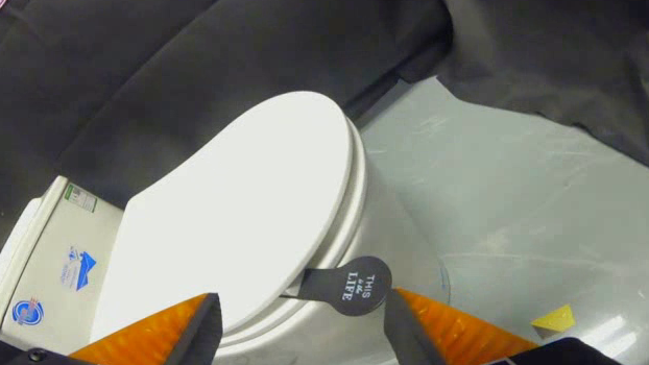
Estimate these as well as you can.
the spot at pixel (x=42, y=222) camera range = 421mm
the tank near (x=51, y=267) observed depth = 399mm
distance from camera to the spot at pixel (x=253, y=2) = 706mm
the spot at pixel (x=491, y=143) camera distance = 809mm
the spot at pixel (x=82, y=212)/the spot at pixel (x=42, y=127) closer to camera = The spot at pixel (x=82, y=212)
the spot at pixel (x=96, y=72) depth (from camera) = 692mm
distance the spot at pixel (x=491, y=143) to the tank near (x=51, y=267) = 1019mm
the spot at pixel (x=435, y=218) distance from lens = 772mm
